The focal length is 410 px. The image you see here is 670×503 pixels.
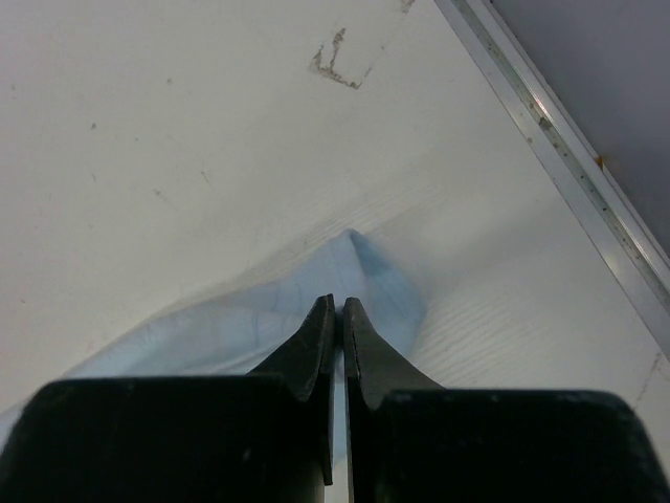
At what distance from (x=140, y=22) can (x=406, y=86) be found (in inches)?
8.92

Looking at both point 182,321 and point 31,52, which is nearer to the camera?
point 182,321

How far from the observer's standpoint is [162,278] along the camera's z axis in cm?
33.4

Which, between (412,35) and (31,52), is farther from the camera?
(31,52)

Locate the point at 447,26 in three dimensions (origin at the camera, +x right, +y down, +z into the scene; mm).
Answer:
(79, -175, 309)

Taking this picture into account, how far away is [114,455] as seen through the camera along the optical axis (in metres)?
0.03

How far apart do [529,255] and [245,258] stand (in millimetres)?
216

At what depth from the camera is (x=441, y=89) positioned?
1.015 feet

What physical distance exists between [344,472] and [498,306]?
0.567 feet

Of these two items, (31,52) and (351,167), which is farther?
(31,52)

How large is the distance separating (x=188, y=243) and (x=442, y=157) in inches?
8.27

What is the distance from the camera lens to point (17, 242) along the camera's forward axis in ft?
1.15

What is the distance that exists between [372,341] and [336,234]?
0.724 ft

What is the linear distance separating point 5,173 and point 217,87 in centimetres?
20.1

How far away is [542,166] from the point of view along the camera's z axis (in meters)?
0.30

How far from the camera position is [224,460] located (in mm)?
30

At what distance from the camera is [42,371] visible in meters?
0.35

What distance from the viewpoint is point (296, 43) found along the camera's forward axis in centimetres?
32.2

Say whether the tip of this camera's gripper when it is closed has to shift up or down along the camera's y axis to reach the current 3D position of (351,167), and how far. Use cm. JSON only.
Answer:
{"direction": "up", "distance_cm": 8.8}

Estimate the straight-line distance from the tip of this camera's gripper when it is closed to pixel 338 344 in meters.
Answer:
0.02

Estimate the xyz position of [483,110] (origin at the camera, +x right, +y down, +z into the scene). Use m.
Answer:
(0.104, -0.110, 0.306)

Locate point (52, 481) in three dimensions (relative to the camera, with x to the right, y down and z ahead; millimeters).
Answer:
(-21, 16, 29)

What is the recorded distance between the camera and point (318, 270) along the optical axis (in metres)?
0.31

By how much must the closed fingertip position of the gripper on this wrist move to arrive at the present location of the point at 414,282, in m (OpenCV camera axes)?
(0.055, 0.000, 0.162)

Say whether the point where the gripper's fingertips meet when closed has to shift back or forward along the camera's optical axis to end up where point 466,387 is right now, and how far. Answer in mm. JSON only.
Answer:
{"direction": "back", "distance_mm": 116}
